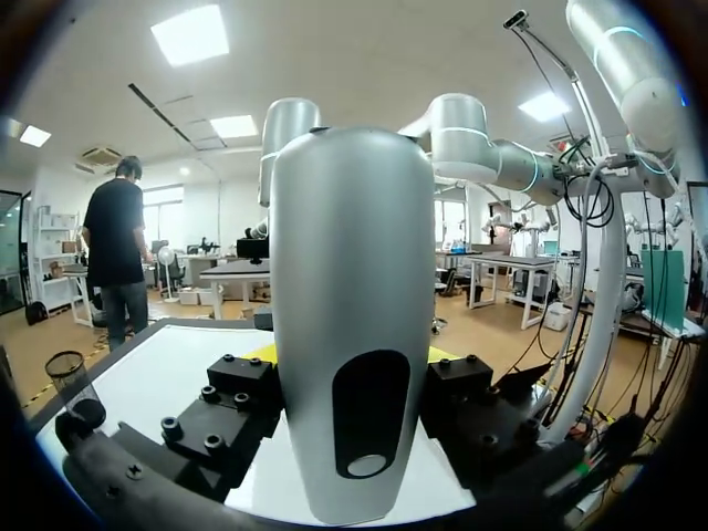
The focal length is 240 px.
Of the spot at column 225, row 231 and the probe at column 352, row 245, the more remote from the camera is the spot at column 225, row 231.
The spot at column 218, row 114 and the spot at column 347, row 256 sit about 10.6 ft from each other.
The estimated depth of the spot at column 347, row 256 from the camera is 0.2 ft.
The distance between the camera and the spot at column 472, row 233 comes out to 16.5 ft.
